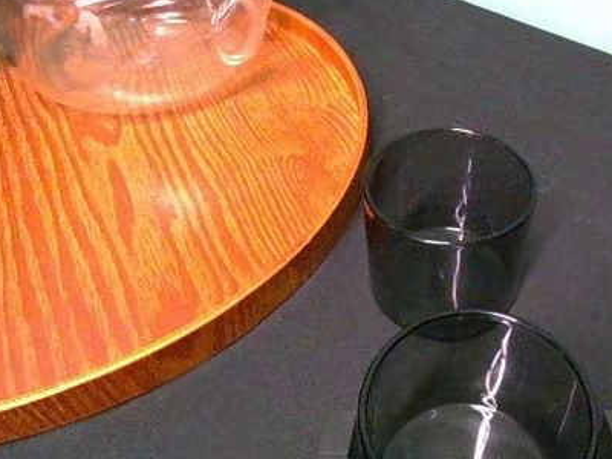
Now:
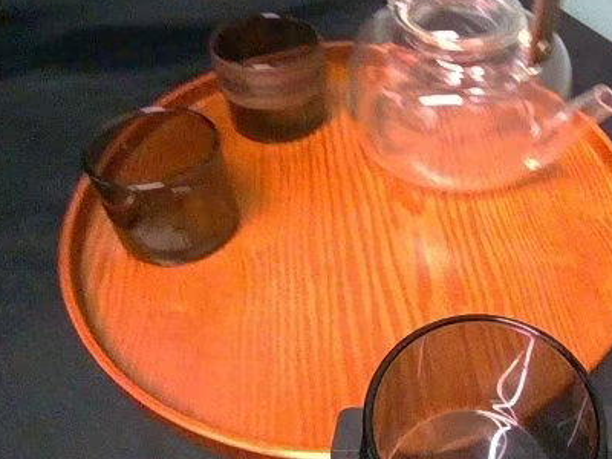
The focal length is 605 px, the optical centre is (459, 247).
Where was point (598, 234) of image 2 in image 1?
[323, 120]
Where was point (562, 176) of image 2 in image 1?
[279, 76]
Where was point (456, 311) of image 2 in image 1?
[166, 226]
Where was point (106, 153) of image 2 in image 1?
out of view
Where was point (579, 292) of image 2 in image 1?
[305, 177]
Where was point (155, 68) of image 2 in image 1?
out of view
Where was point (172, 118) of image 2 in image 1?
out of view
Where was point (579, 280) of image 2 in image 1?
[304, 166]
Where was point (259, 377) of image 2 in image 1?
out of view
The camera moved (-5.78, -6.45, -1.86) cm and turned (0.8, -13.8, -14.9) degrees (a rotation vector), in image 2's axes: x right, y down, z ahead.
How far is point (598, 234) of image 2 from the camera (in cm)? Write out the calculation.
Same point in image 1: (323, 120)
Lens distortion: small
Corrected for the turn = (323, 120) rotated by (-0.8, 13.8, 14.9) degrees = (505, 120)
Parallax in y = 120 − 234 = -114 px
Pixels from centre = 120 − 247 = -127 px
Depth = (focal length × move down − pixels from centre × move ahead) / parallax = (605 × (-6.45) − (-127) × (-1.86)) / (-114) = (-3902.25 − 236.22) / (-114) = -4138.47 / (-114) = 36.3 cm
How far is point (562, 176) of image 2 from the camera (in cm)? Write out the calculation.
Same point in image 1: (279, 76)
Lens distortion: small
Corrected for the turn = (279, 76) rotated by (-0.8, 13.8, 14.9) degrees = (475, 70)
Parallax in y = 70 − 176 = -106 px
Pixels from centre = 70 − 247 = -177 px
Depth = (focal length × move down − pixels from centre × move ahead) / parallax = (605 × (-6.45) − (-177) × (-1.86)) / (-106) = (-3902.25 − 329.22) / (-106) = -4231.47 / (-106) = 39.9 cm
